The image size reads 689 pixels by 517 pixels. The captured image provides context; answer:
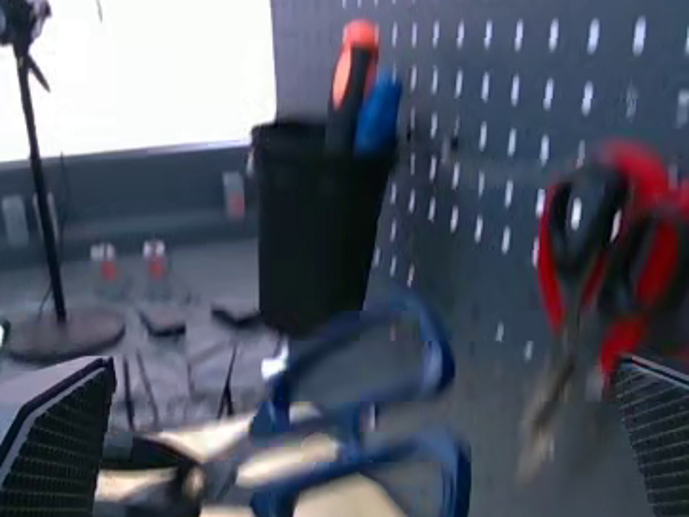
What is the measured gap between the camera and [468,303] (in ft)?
1.33

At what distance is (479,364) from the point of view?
0.41m

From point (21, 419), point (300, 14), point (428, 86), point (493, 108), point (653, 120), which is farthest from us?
point (300, 14)

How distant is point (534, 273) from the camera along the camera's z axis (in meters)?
0.35

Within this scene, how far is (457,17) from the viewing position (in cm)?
37.8

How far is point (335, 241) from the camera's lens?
15.17 inches

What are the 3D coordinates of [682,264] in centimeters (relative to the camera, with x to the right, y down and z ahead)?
(11.0, 0.2, 25.1)

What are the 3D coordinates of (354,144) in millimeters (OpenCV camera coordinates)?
(5, -60, 401)

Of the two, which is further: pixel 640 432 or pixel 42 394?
pixel 640 432

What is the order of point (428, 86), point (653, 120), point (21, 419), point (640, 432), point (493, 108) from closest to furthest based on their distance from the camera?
point (21, 419)
point (640, 432)
point (653, 120)
point (493, 108)
point (428, 86)

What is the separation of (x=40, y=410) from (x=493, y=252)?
31.8cm

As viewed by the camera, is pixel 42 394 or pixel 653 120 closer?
pixel 42 394

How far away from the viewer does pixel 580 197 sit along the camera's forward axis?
281 mm

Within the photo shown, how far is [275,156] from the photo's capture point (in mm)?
369

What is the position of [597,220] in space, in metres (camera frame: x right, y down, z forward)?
(0.088, -0.013, 0.268)

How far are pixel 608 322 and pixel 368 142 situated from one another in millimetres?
167

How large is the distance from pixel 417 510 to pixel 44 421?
46.7cm

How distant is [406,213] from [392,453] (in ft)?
0.77

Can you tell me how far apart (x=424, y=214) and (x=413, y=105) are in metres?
0.06

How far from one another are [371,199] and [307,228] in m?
0.04

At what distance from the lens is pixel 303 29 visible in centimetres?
56.7

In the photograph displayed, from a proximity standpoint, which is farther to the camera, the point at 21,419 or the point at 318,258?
the point at 318,258

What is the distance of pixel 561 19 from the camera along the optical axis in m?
0.31
